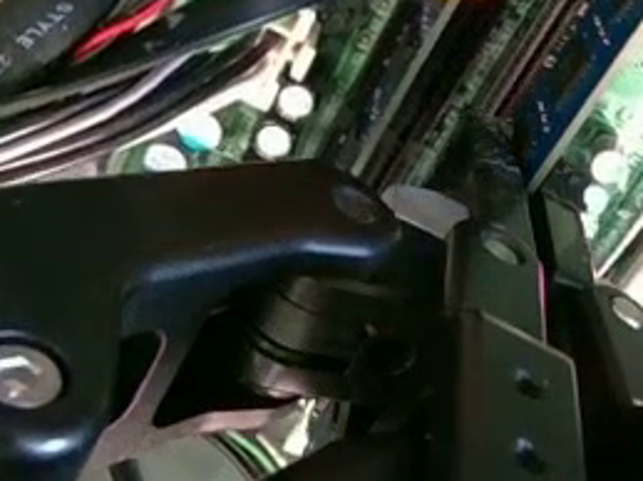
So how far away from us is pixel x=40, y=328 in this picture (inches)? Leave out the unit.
3.1

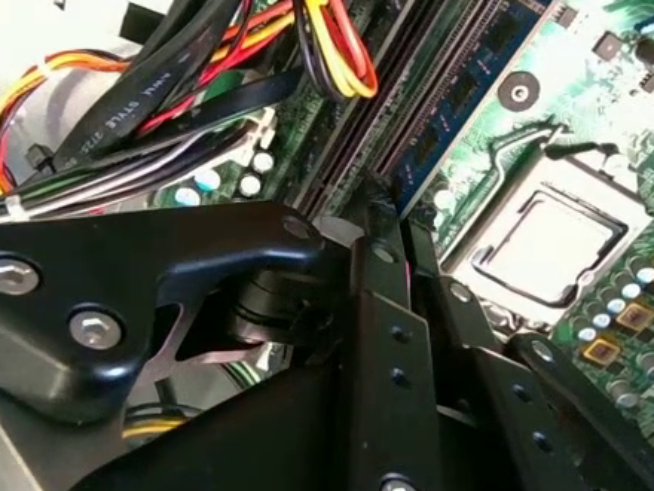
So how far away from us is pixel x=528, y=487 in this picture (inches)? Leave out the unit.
2.8

